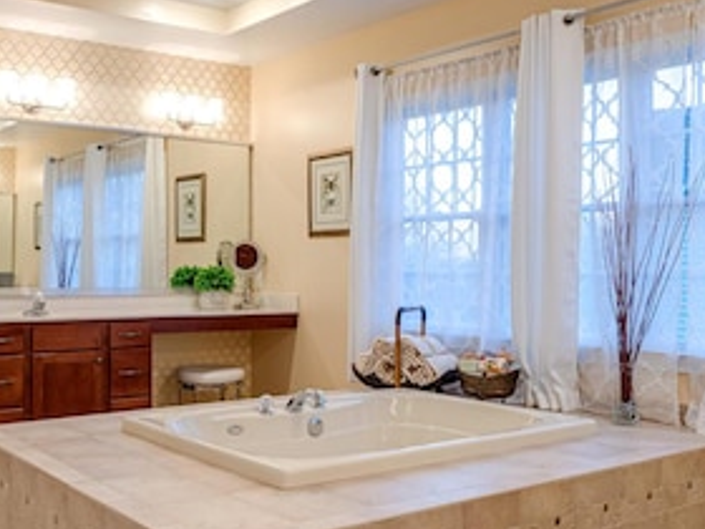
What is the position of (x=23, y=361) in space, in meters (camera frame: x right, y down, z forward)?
(-1.70, 0.50, 4.22)

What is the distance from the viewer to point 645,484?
2.96 metres

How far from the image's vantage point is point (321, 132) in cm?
528

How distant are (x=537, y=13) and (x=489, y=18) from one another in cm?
29

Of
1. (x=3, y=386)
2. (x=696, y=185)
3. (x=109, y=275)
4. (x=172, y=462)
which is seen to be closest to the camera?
(x=172, y=462)

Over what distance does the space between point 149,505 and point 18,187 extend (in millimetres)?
3055

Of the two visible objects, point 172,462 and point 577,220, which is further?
point 577,220

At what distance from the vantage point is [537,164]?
3.99 meters

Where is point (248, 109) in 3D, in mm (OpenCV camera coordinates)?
(-733, -1062, 5814)

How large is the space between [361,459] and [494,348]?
70.6 inches

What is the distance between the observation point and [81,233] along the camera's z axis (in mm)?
4961

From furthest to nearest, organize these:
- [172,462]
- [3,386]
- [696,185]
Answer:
[3,386] → [696,185] → [172,462]

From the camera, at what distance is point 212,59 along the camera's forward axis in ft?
18.3

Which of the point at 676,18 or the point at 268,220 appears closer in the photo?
the point at 676,18

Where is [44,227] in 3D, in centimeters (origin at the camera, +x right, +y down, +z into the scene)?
(-180, -21, 479)

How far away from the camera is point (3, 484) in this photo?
276 cm

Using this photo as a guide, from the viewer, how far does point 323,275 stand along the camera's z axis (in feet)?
17.3

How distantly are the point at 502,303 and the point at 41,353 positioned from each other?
92.3 inches

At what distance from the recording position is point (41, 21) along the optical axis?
4576 mm

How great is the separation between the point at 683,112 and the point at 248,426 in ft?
6.98

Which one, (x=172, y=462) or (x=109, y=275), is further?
(x=109, y=275)

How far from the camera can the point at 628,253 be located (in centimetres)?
370

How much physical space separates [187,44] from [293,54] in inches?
27.8
